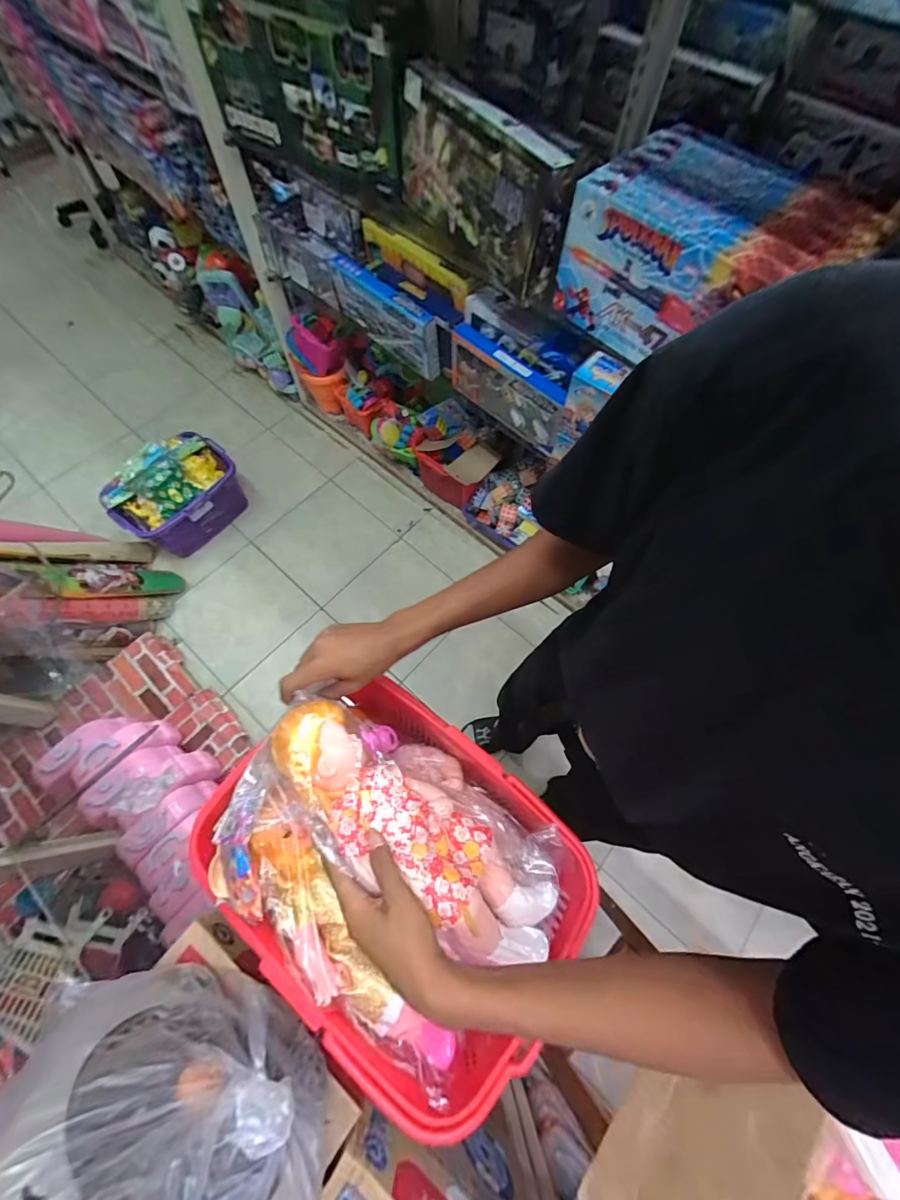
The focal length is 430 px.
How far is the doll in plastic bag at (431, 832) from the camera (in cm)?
42.4
